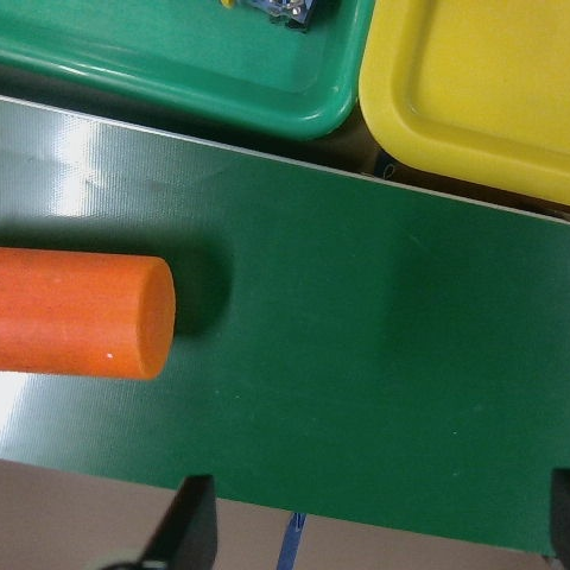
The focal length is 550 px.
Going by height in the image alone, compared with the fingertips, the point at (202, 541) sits lower.
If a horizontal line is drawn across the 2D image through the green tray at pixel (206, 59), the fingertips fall below it.
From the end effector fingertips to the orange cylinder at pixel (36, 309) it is 123mm.
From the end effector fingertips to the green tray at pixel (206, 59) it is 207mm.
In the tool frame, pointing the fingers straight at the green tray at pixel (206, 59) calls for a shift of 75mm to the left and 152mm up.
